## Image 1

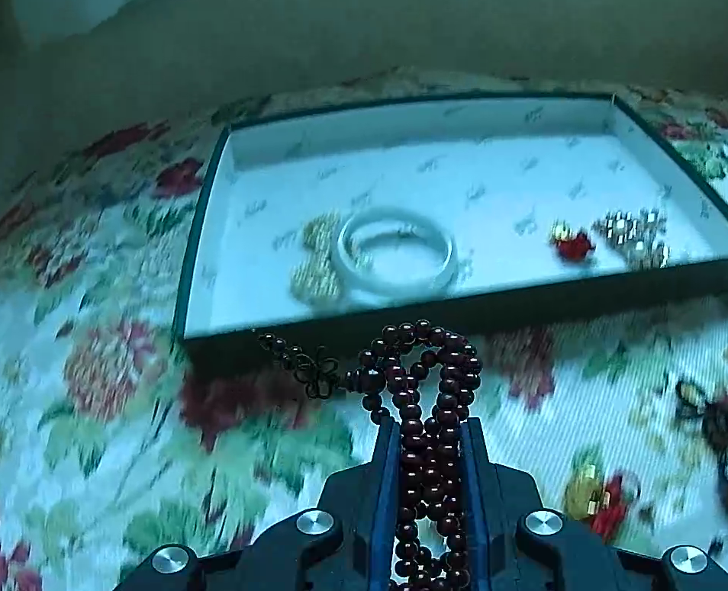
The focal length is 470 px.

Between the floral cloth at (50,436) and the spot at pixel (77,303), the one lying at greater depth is the spot at pixel (77,303).
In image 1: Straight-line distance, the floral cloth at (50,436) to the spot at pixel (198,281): 12 cm.
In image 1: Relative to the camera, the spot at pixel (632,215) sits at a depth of 28 cm.
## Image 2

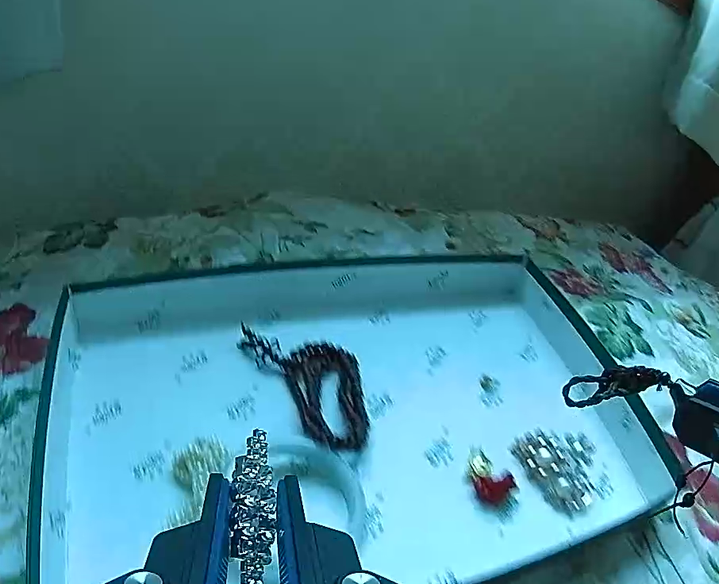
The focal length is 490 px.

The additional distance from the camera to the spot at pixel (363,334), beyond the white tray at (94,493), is 12 cm.
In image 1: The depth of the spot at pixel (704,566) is 5 cm.
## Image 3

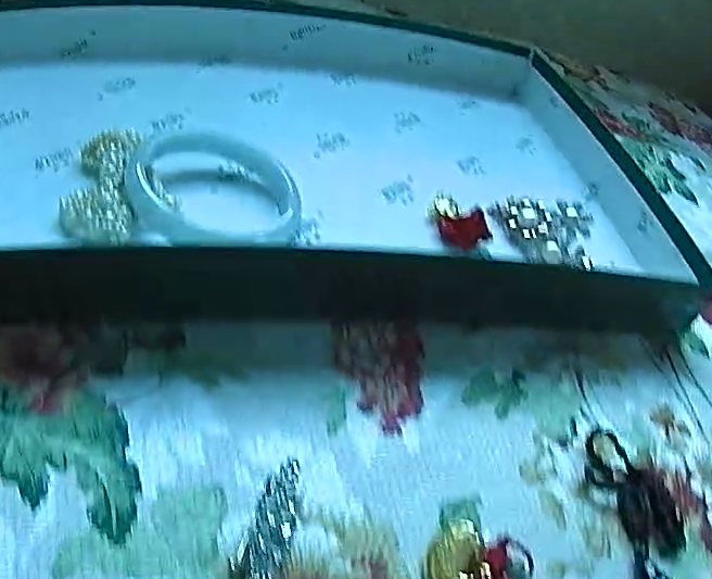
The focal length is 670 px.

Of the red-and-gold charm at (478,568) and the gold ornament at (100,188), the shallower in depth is the red-and-gold charm.
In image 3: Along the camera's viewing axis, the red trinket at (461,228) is 28 cm out.
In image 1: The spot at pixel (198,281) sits 24 cm from the camera.
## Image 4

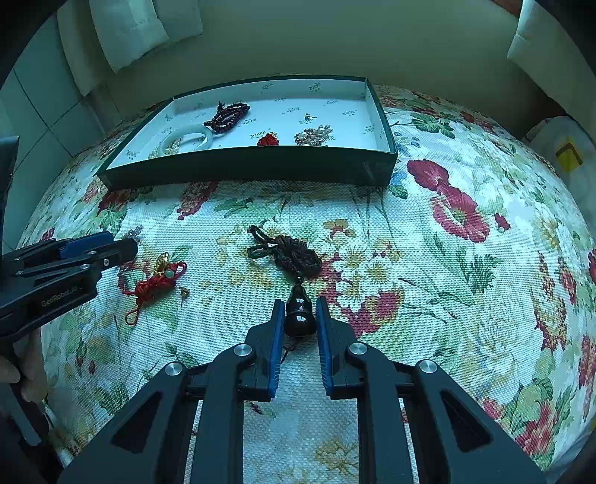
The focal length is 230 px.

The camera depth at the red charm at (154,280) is 13 cm.
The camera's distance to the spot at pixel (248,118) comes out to 26 cm.
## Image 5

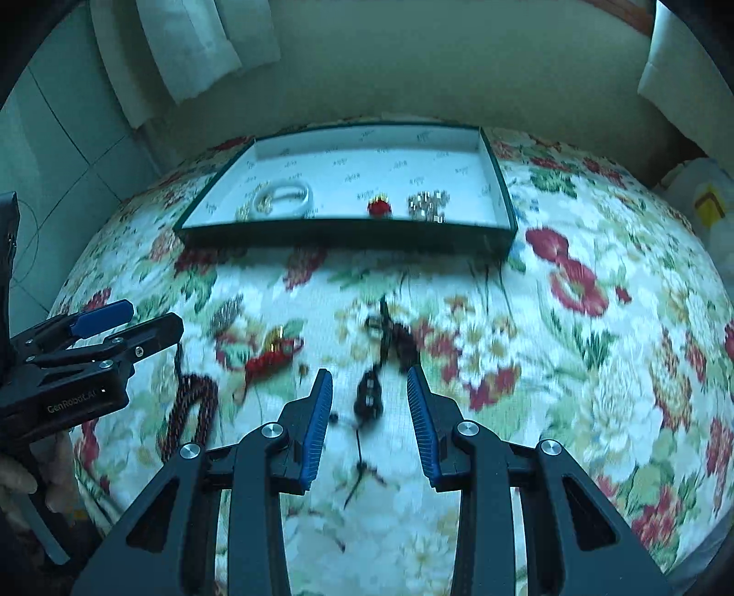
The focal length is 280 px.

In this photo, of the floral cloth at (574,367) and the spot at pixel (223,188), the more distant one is the spot at pixel (223,188).
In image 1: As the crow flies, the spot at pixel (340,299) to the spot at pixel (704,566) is 21 cm.
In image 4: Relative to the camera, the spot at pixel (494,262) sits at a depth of 13 cm.
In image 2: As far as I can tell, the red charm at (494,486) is 23 cm from the camera.
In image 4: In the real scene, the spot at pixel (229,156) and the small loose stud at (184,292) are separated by 11 cm, point to point.
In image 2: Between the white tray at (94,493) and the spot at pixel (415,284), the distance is 25 cm.
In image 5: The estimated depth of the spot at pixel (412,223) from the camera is 19 cm.
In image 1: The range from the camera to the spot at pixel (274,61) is 53 cm.
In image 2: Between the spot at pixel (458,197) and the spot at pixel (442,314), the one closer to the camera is the spot at pixel (442,314).
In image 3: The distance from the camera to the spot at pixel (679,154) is 48 cm.
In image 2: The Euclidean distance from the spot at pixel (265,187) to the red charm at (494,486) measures 41 cm.
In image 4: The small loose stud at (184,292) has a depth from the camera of 14 cm.
